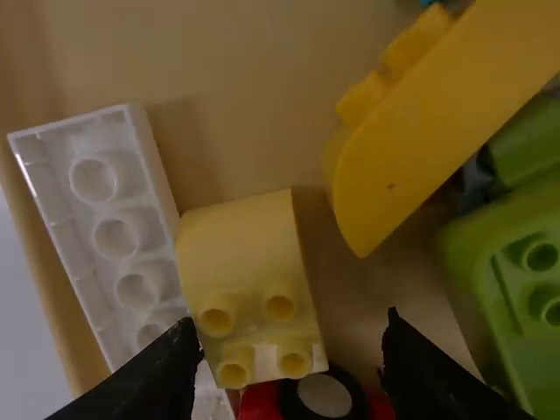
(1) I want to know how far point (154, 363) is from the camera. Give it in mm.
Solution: 67
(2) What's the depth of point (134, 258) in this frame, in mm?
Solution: 91
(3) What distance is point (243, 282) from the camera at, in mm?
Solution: 81
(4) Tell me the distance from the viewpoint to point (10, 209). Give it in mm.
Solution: 98
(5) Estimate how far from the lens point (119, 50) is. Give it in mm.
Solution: 92
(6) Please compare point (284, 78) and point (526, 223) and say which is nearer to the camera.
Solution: point (526, 223)
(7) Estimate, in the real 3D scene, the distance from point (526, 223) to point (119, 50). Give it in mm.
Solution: 106
